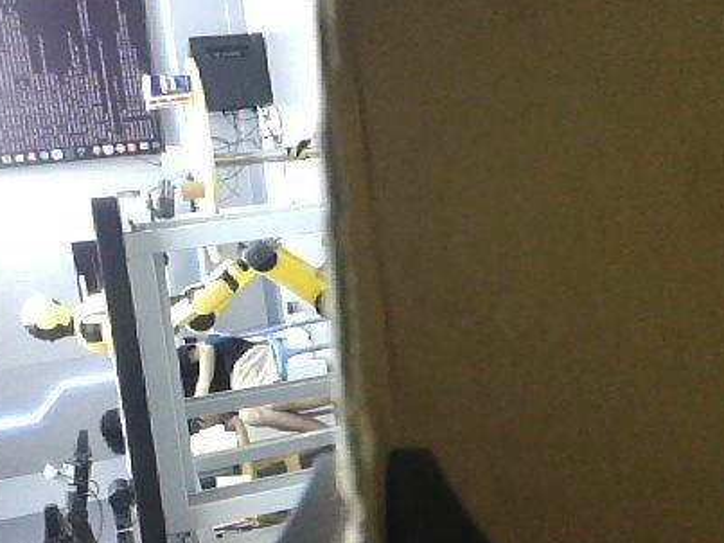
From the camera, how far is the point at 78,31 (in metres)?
4.511

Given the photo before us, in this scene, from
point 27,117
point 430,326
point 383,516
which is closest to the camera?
point 383,516

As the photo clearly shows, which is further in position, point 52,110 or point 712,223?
point 52,110

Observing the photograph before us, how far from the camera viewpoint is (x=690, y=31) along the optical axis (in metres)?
0.152

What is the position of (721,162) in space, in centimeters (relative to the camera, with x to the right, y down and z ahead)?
(6.2, -1.9, 15.3)

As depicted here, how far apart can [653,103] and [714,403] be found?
0.053 metres

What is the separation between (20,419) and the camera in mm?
4656

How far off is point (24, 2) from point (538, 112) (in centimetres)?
478.6

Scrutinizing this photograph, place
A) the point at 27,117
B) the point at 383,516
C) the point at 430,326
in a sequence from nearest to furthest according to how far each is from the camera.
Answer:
the point at 383,516
the point at 430,326
the point at 27,117

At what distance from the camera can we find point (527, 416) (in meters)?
0.151

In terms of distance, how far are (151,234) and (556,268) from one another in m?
1.396

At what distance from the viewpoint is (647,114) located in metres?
0.151

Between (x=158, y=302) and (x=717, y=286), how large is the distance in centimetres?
141.0

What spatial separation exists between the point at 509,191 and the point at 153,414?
4.779ft

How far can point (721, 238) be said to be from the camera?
0.153m

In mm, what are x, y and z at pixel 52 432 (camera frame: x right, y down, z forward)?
(-1626, 849, 4703)

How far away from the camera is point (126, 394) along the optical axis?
4.964ft

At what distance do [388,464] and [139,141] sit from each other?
471.4 cm

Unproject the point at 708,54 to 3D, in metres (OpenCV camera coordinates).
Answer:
(0.059, -0.037, 0.152)

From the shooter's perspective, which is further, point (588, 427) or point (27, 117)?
point (27, 117)

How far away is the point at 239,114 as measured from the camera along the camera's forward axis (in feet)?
13.076

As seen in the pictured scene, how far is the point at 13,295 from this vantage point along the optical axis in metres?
4.568
